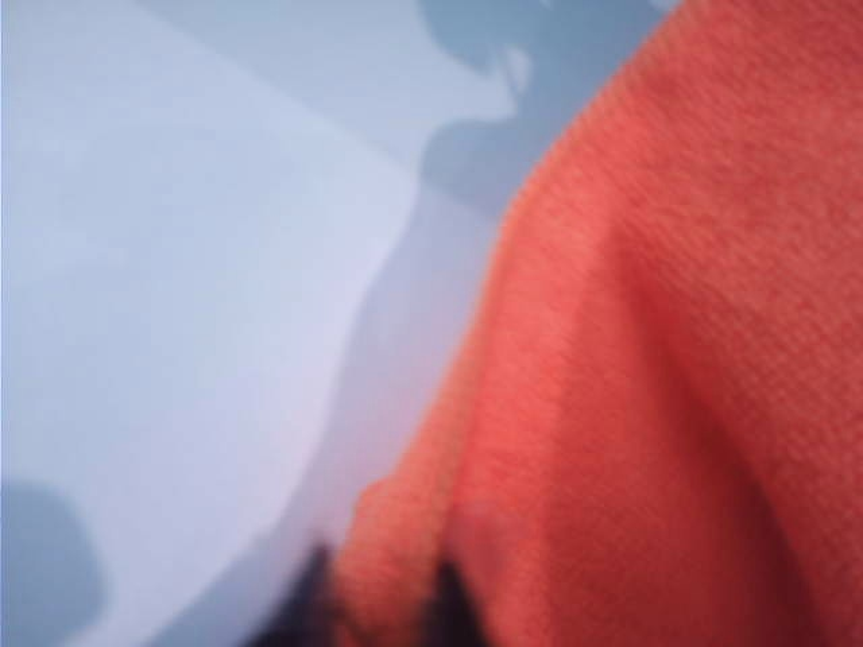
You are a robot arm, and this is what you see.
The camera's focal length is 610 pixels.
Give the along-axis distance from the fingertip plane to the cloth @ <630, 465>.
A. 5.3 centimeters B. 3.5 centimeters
B. 3.5 centimeters
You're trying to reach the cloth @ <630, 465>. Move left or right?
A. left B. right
B. right
